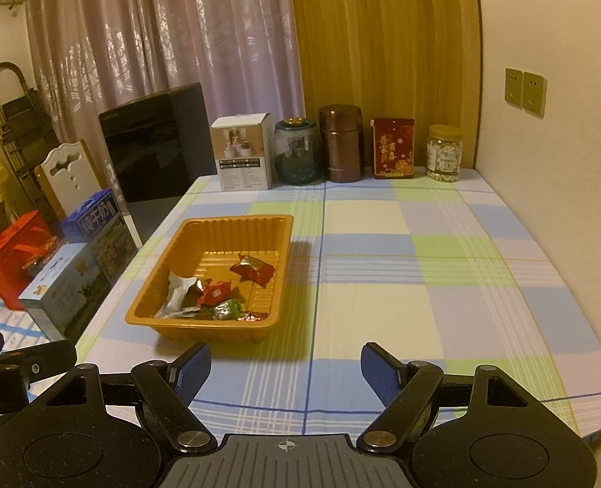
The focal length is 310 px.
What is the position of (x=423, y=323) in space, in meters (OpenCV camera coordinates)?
(0.174, 0.109, 0.414)

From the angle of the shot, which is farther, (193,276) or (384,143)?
(384,143)

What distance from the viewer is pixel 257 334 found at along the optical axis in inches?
15.56

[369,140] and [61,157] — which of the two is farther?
[61,157]

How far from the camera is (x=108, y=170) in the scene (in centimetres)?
187.4

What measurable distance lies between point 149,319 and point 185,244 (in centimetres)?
20.8

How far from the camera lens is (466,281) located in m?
0.475

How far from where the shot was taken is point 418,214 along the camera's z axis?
66.2cm

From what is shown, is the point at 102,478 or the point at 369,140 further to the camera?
the point at 369,140

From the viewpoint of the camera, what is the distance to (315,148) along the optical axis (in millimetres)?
797

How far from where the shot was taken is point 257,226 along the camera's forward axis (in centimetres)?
57.7

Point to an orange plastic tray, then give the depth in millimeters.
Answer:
(240, 228), 581 millimeters

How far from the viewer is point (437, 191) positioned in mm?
750

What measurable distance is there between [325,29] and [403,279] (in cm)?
64.8

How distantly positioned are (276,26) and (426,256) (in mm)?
1441

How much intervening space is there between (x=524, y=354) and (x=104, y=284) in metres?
1.131

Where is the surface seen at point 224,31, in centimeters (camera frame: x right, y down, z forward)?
(-38.0, -114.0, 137.9)

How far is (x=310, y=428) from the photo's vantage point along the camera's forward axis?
1.003ft

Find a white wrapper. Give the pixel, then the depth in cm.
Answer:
(179, 290), 46.8 cm
